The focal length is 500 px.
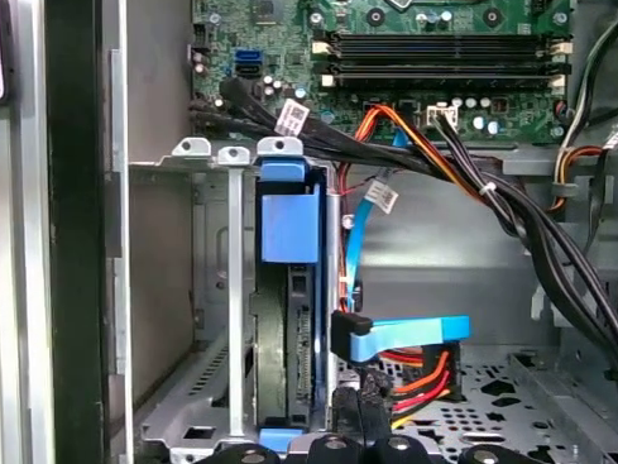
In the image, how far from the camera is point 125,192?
0.612 ft

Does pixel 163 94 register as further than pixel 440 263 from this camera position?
No

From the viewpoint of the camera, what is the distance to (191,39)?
1.057ft

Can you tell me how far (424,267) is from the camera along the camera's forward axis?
34.8cm

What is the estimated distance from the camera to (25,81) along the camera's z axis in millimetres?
355

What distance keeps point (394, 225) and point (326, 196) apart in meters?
0.154

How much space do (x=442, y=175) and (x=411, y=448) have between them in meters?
0.186

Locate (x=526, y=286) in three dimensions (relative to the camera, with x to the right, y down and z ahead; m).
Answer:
(0.151, 0.038, 0.345)

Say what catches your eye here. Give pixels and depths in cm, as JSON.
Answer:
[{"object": "disk", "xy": [283, 345], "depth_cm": 20.3}]

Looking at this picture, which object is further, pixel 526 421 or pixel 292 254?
pixel 526 421

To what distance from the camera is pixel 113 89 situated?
0.182 meters

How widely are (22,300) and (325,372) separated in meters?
0.271

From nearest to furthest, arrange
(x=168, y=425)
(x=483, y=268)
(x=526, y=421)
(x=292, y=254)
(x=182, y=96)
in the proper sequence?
(x=292, y=254) → (x=168, y=425) → (x=526, y=421) → (x=182, y=96) → (x=483, y=268)

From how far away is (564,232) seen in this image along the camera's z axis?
0.254 meters

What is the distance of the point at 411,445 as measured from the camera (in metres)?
0.116

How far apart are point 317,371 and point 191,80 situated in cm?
21.4

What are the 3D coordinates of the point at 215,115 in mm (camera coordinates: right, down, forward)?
(-53, -66, 284)

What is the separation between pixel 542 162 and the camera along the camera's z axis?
32.3cm
